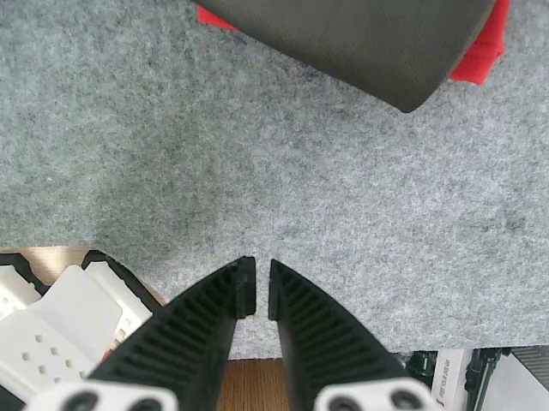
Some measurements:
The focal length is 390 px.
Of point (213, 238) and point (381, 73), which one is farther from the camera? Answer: Point (213, 238)
